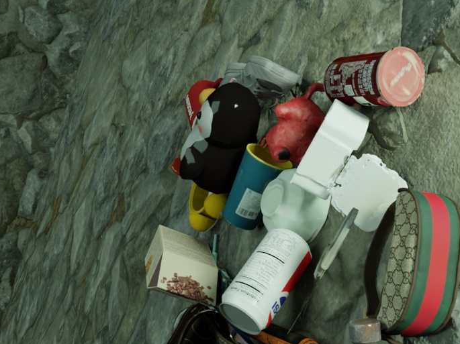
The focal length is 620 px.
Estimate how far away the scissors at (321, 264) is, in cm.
73.3
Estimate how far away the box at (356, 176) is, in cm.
76.5
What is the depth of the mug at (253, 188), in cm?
96.3
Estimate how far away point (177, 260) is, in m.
0.98
